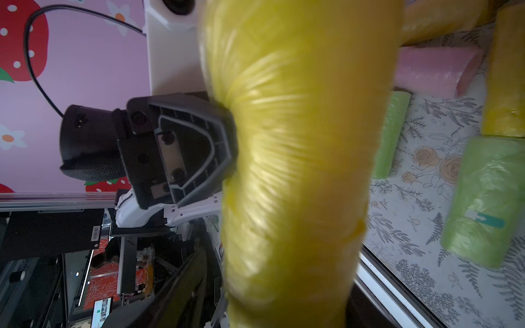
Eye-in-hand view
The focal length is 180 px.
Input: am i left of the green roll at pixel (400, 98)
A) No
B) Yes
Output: B
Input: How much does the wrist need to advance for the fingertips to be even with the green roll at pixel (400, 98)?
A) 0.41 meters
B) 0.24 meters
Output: B
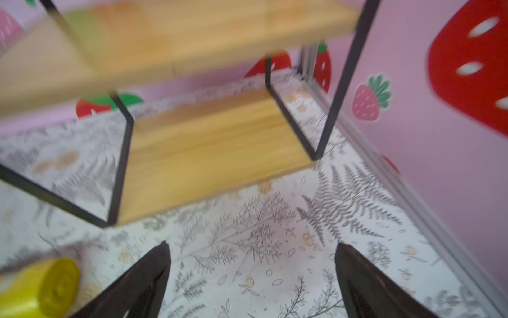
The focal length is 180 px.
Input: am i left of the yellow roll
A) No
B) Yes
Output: A
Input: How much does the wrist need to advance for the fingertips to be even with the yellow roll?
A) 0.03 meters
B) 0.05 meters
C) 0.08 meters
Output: A
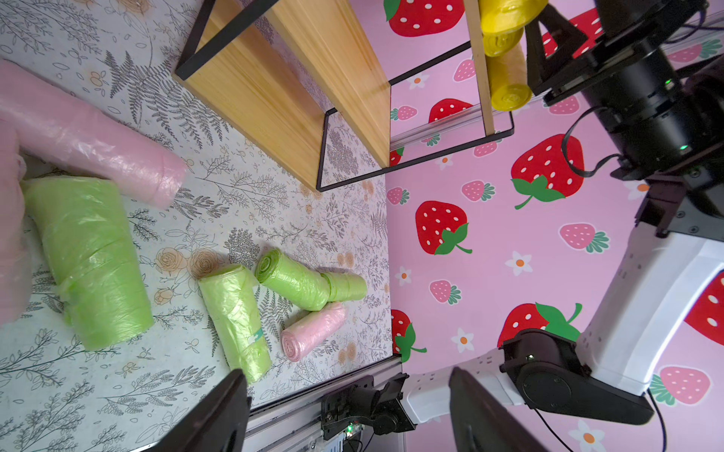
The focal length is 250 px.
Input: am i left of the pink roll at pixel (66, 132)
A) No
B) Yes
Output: A
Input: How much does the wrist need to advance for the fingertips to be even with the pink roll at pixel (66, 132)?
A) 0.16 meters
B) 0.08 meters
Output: A
